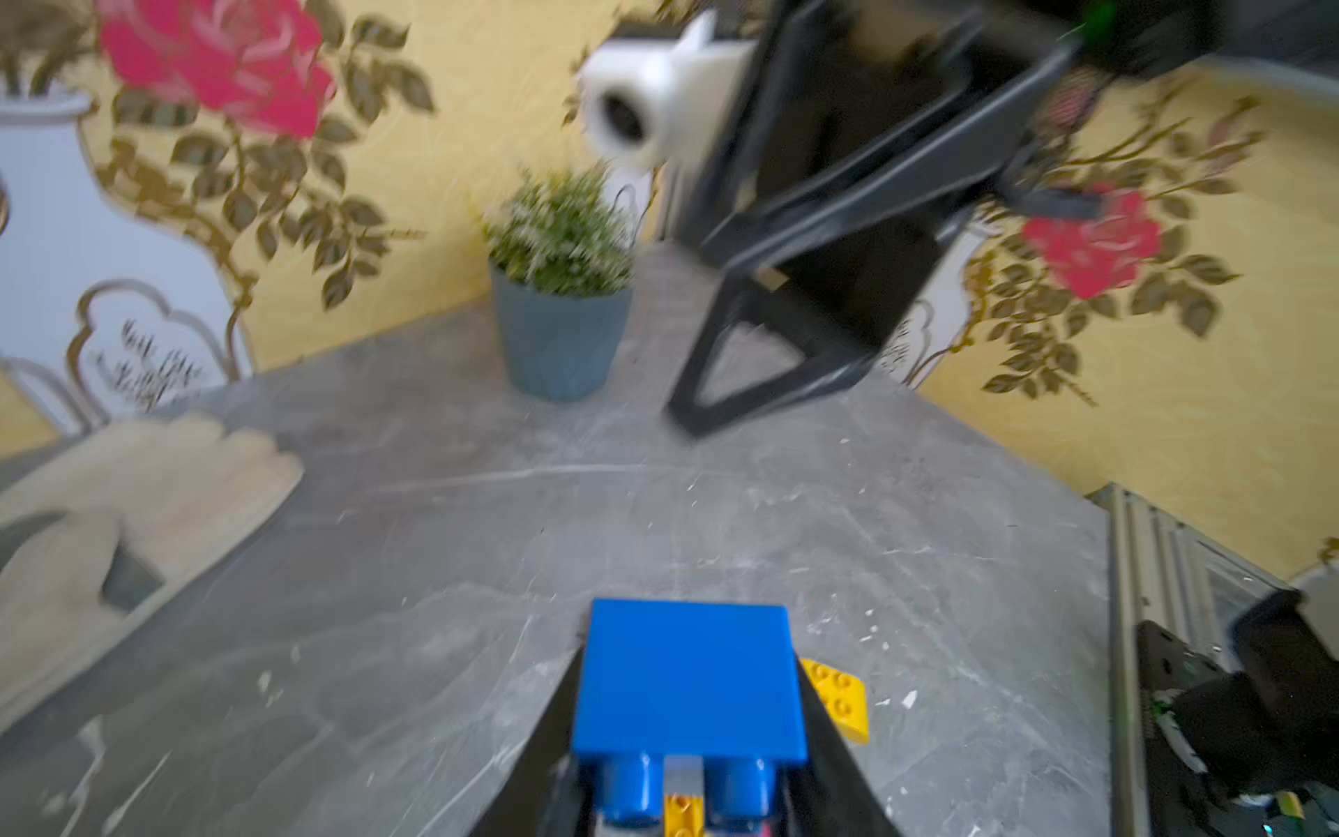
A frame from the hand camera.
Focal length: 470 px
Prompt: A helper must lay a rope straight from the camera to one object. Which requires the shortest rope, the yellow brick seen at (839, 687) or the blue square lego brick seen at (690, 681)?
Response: The blue square lego brick

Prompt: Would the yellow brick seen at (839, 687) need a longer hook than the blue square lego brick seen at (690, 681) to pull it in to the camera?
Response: Yes

